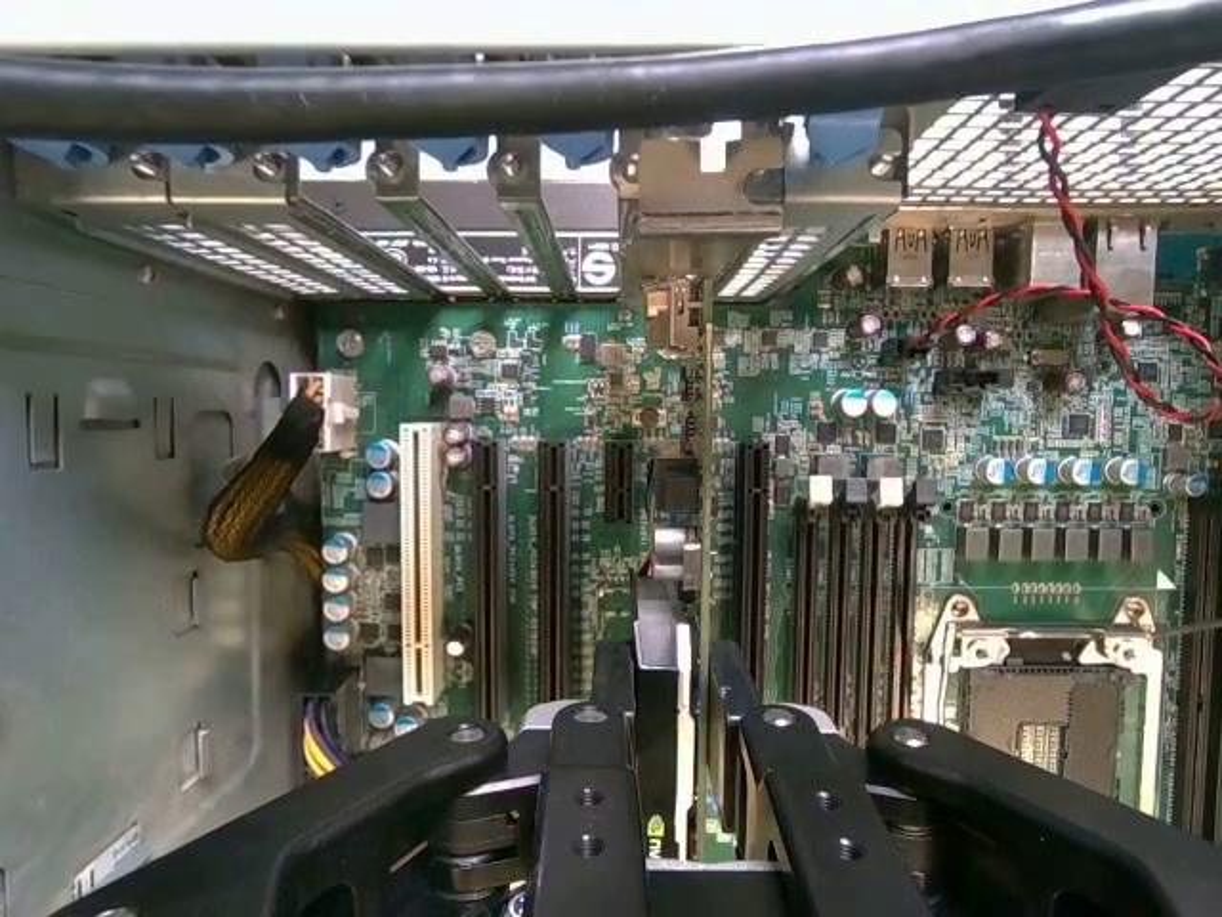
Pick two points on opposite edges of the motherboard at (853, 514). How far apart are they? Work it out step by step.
Physical size ≈ 27.6 cm
Edges: (323, 471), (1189, 542)
Apparent size = √((1189 - 323)² + (542 - 471)²) = 869 px
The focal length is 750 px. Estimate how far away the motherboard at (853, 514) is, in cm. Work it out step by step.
Distance = focal length · physical size / apparent size = 750 · 27.6 / 869 = 23.8 cm
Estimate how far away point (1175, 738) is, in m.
0.241
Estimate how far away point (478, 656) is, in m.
0.236
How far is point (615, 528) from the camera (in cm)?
23.9
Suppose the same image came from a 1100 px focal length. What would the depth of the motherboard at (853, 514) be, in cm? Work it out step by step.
Distance = focal length · physical size / apparent size = 1100 · 27.6 / 869 = 34.9 cm
